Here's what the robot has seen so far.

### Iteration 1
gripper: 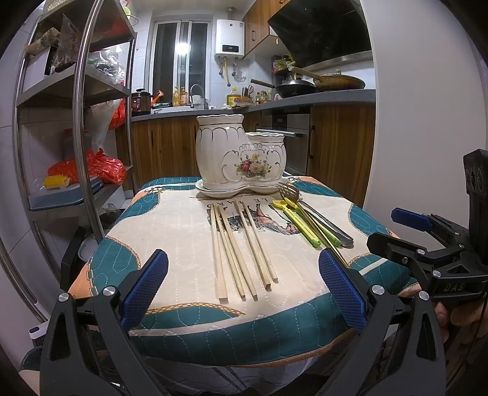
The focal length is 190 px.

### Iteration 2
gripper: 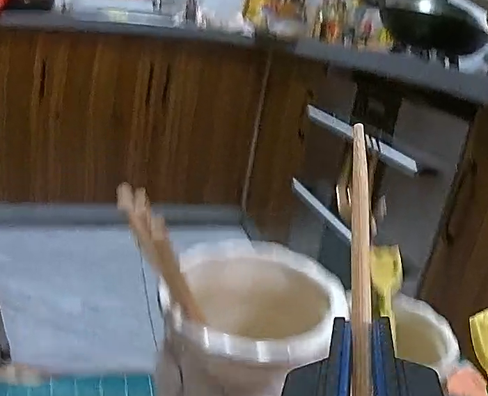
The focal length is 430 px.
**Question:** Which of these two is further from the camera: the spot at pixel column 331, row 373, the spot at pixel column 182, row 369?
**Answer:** The spot at pixel column 182, row 369.

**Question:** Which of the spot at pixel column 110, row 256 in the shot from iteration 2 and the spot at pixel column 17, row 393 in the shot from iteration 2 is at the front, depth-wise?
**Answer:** The spot at pixel column 17, row 393 in the shot from iteration 2.

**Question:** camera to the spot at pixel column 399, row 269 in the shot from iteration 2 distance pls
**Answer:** 248 mm.

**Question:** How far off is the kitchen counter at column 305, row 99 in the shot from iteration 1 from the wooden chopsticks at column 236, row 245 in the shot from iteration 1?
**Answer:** 754 mm.

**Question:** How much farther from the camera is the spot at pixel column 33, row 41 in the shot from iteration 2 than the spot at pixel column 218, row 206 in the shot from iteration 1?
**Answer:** 999 mm.

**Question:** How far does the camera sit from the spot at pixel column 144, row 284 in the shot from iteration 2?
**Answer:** 1348 mm.

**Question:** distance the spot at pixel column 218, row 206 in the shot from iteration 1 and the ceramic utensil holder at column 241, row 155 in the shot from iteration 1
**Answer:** 94 mm.

